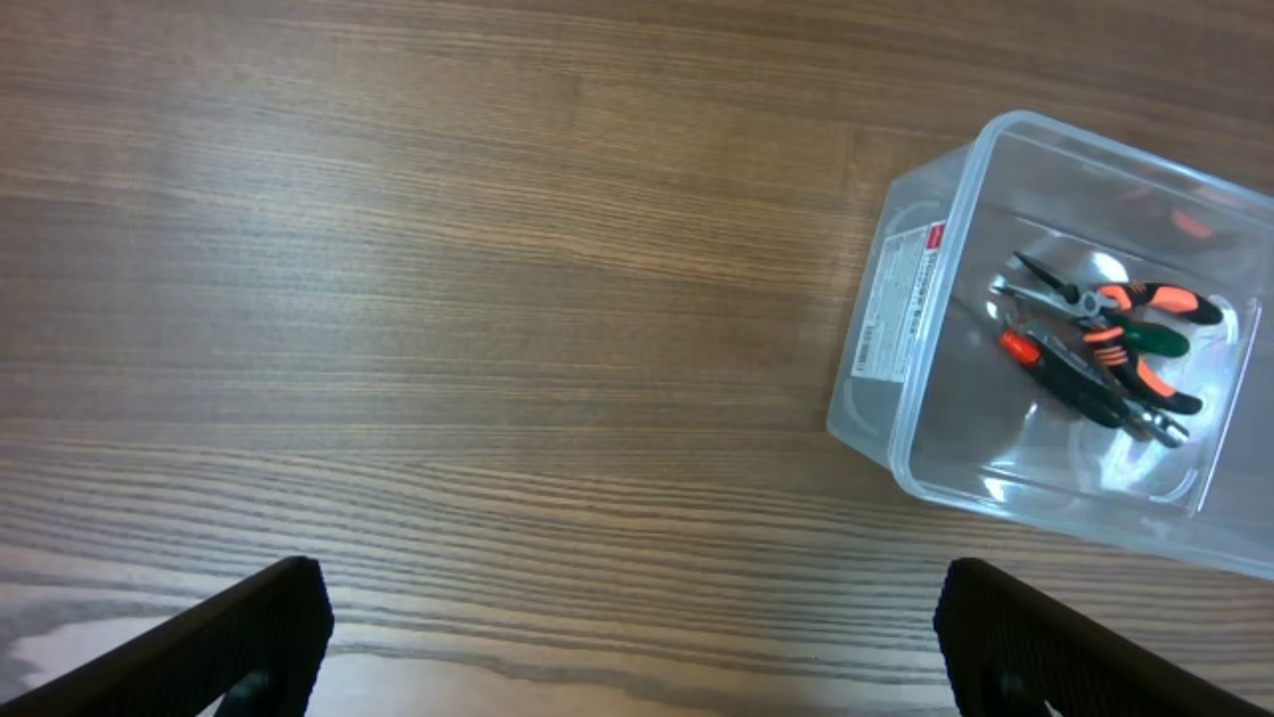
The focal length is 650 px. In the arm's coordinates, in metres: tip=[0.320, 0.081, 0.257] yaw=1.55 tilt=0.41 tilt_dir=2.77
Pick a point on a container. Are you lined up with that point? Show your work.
Container: at (1050, 192)
Where the gripper would land: (564, 386)
Error right in the picture ≈ 0.285 m
Error up in the picture ≈ 0.117 m
Picture right, in the arm's axes = (cos(yaw), sin(yaw)) = (cos(1.55), sin(1.55)) = (0.021, 1.000)
Picture up, in the arm's axes = (-sin(yaw), cos(yaw)) = (-1.000, 0.021)
Move = error right · picture right + error up · picture up = 0.285 · (0.021, 1.000) + 0.117 · (-1.000, 0.021) = (-0.111, 0.287) m
Goal = tip + move = (0.320, 0.081) + (-0.111, 0.287) = (0.209, 0.368) m
Distance to move = √((-0.111)² + 0.287²) = 0.308 m
Lined up (within 0.02 m)? 0.308 ≥ 0.02, so no
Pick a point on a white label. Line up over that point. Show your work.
White label: at (908, 249)
Where the gripper would land: (564, 386)
Error right in the picture ≈ 0.172 m
Error up in the picture ≈ 0.076 m
Picture right, in the arm's axes = (cos(yaw), sin(yaw)) = (cos(1.55), sin(1.55)) = (0.021, 1.000)
Picture up, in the arm's axes = (-sin(yaw), cos(yaw)) = (-1.000, 0.021)
Move = error right · picture right + error up · picture up = 0.172 · (0.021, 1.000) + 0.076 · (-1.000, 0.021) = (-0.072, 0.174) m
Goal = tip + move = (0.320, 0.081) + (-0.072, 0.174) = (0.248, 0.255) m
Distance to move = √((-0.072)² + 0.174²) = 0.188 m
Lined up before moving (within 0.02 m)? 0.188 ≥ 0.02, so no
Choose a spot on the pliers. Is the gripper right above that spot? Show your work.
Pliers: at (1089, 307)
Where the gripper would land: (564, 386)
Error right in the picture ≈ 0.322 m
Error up in the picture ≈ 0.049 m
Picture right, in the arm's axes = (cos(yaw), sin(yaw)) = (cos(1.55), sin(1.55)) = (0.021, 1.000)
Picture up, in the arm's axes = (-sin(yaw), cos(yaw)) = (-1.000, 0.021)
Move = error right · picture right + error up · picture up = 0.322 · (0.021, 1.000) + 0.049 · (-1.000, 0.021) = (-0.042, 0.323) m
Goal = tip + move = (0.320, 0.081) + (-0.042, 0.323) = (0.278, 0.404) m
Distance to move = √((-0.042)² + 0.323²) = 0.326 m
Lined up (within 0.02 m)? 0.326 ≥ 0.02, so no
